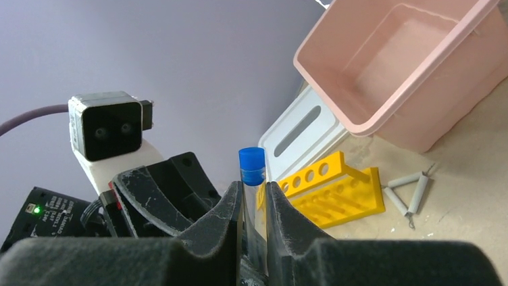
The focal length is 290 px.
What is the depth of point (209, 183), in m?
0.215
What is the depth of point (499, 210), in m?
0.334
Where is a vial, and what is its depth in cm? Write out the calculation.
Location: (251, 168)
Edges: (251, 147), (259, 268)
Size in the image = sqrt((259 - 251)^2 + (268 - 147)^2) = 121 px
Actual size ≈ 6.4 cm
Distance from the camera = focal length * actual size / size in the image = 290 * 6.4 / 121 = 15.3 cm
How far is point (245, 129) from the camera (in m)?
0.815
